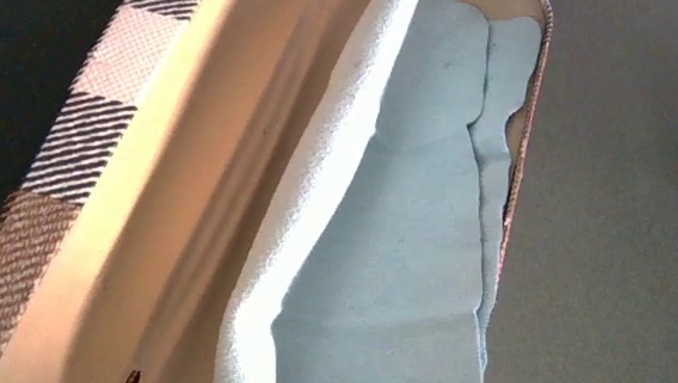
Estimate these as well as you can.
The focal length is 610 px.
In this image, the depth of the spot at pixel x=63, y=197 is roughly 7.5 cm.
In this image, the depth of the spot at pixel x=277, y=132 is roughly 14.2 cm.
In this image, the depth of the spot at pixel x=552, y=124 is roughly 25.4 cm.
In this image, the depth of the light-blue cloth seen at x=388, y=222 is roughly 13.9 cm.
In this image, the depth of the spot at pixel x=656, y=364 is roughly 28.4 cm.
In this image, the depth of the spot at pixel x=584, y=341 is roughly 24.9 cm.
